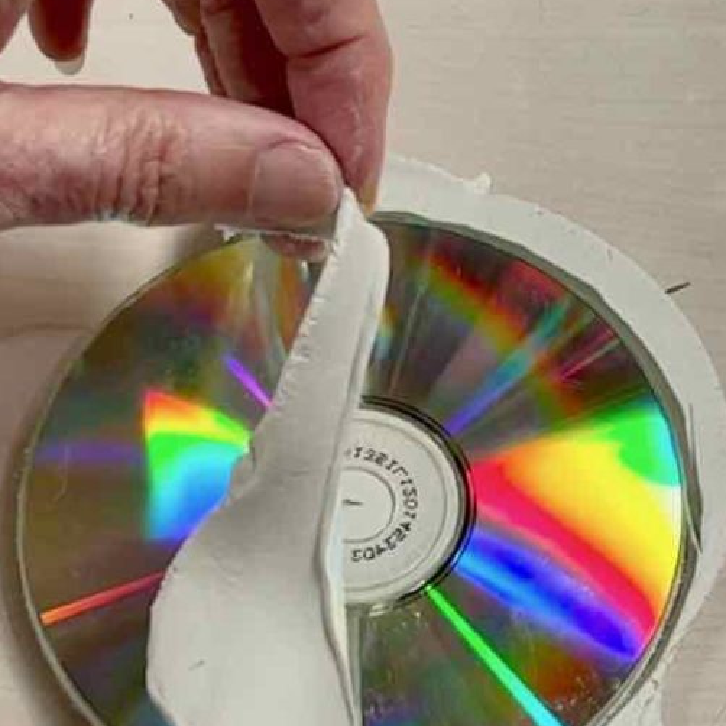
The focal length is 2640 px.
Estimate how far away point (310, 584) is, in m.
0.443
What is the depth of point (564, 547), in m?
0.478
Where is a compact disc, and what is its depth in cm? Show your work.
Location: (427, 508)
Edges: (25, 477), (687, 543)
Apparent span = sqrt((687 - 25)**2 + (543 - 477)**2) = 665 px
Real span ~ 12.1 cm
Depth = focal length * real span / apparent span = 2640 * 12.1 / 665 = 48.0 cm
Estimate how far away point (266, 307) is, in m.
0.489
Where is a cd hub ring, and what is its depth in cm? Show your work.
Location: (398, 505)
Edges: (392, 603), (402, 411)
Apparent span = sqrt((402 - 392)**2 + (603 - 411)**2) = 192 px
Real span ~ 3.5 cm
Depth = focal length * real span / apparent span = 2640 * 3.5 / 192 = 48.1 cm
